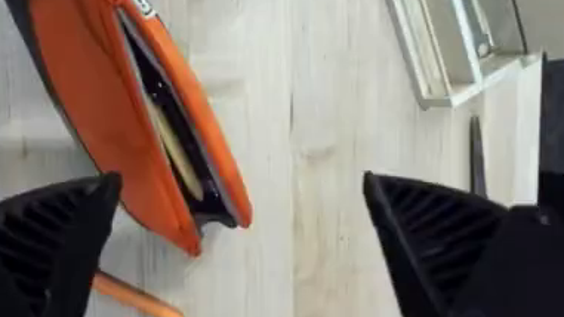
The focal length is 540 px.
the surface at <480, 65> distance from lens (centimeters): 54.0
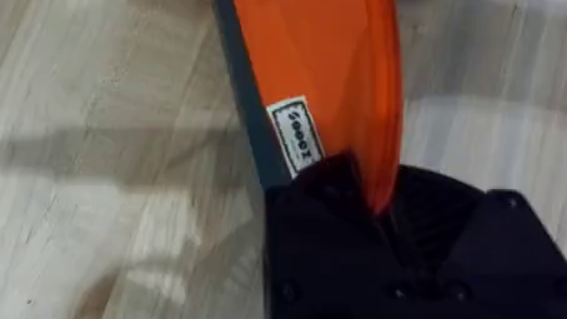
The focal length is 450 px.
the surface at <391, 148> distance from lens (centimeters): 17.1
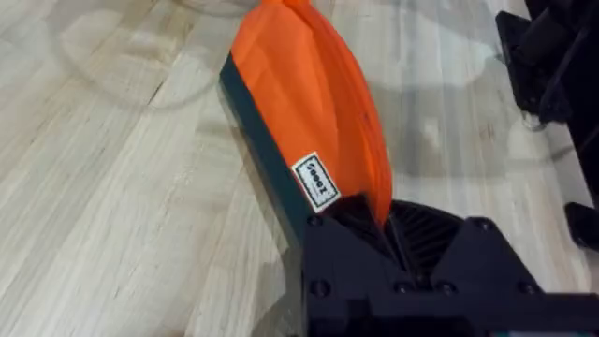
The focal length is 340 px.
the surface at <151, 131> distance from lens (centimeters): 27.7
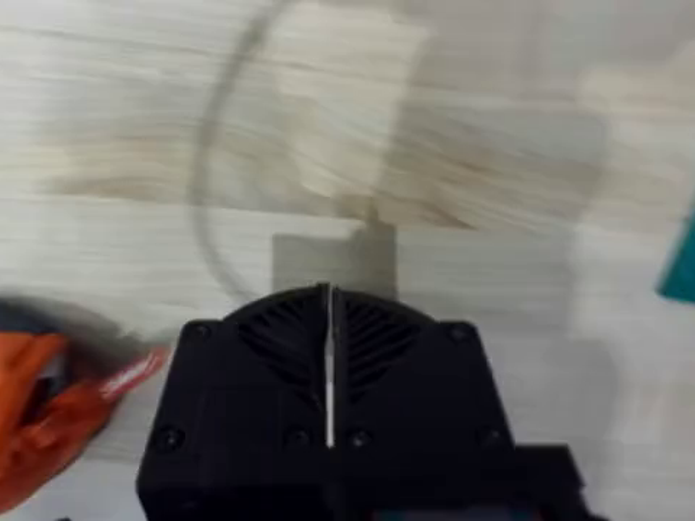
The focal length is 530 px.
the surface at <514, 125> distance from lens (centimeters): 19.5
